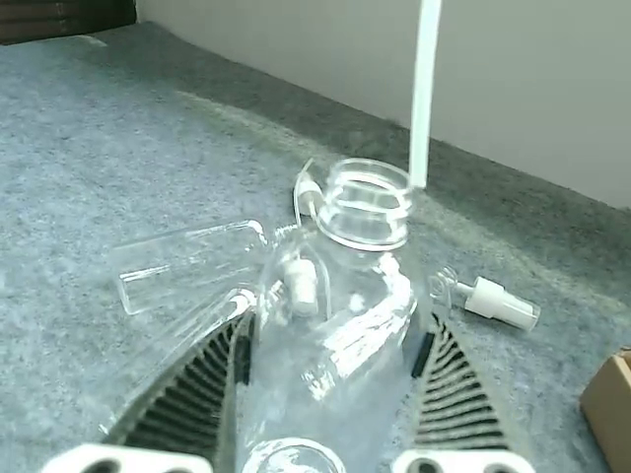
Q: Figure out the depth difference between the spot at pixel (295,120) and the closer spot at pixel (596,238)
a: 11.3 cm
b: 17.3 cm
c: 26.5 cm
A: a
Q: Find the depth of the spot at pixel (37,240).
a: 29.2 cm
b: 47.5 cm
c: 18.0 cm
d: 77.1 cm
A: a
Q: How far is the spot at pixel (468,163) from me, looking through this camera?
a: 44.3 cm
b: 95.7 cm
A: a
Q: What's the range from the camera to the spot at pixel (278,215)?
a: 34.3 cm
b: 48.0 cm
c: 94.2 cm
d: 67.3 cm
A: a
